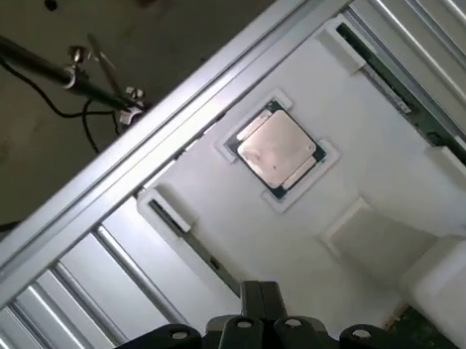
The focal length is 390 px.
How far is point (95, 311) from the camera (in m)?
0.279
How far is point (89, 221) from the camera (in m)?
0.278
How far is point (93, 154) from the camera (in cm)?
111.7
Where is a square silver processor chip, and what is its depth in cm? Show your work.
Pixel: (277, 151)
Opposite edges: (250, 121), (302, 175)
Size in the image = sqrt((302 - 250)**2 + (175 - 121)**2) = 75 px
Real size ~ 5.0 cm
Distance = focal length * real size / size in the image = 390 * 5.0 / 75 = 26.0 cm
